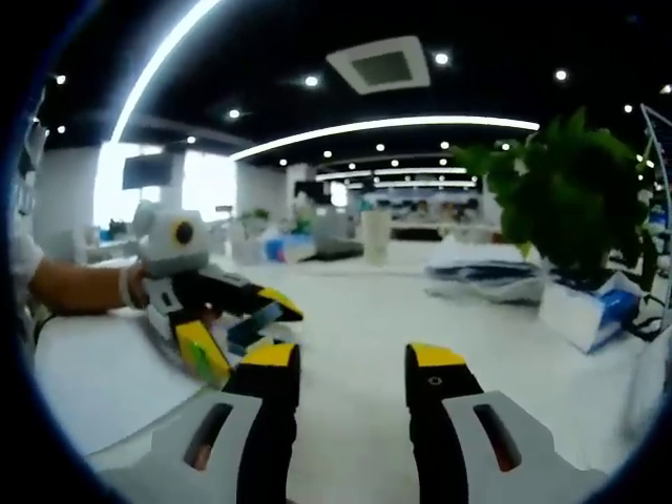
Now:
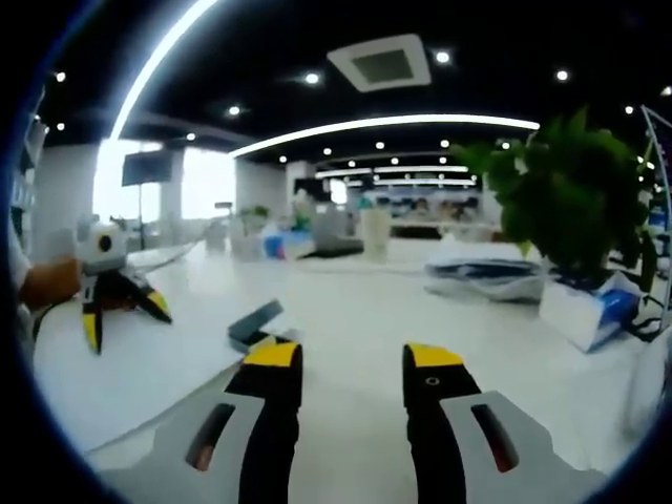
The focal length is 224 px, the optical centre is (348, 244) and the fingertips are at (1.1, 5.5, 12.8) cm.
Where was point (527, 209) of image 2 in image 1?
[527, 210]
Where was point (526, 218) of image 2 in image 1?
[526, 219]
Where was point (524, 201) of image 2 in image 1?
[523, 202]
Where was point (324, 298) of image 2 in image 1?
[323, 302]
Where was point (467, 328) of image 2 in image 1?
[466, 332]
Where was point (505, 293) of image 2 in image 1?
[506, 294]
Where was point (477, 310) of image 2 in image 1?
[478, 312]
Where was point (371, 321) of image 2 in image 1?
[368, 326]
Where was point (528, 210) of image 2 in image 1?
[528, 211]
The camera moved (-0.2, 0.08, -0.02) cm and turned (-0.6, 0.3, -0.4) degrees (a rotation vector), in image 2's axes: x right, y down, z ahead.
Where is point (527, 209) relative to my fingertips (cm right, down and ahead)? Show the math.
Match in image 1: (527, 210)
Lens distortion: too large to triangulate
Depth by eye ≈ 20.8 cm
Right of the camera ≈ 22.1 cm
Down from the camera ≈ -4.3 cm
Offset = (right, down, depth) − fingertips = (22.1, -4.3, 20.8) − (1.1, 5.5, 12.8) = (21.0, -9.8, 8.0) cm
Would the fingertips close on that exact spot? no
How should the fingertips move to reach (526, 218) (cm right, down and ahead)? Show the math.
Match in image 1: (526, 219)
Lens distortion: too large to triangulate
Depth by eye ≈ 21.7 cm
Right of the camera ≈ 22.7 cm
Down from the camera ≈ -3.2 cm
Offset = (right, down, depth) − fingertips = (22.7, -3.2, 21.7) − (1.1, 5.5, 12.8) = (21.6, -8.7, 8.9) cm
Would the fingertips close on that exact spot? no
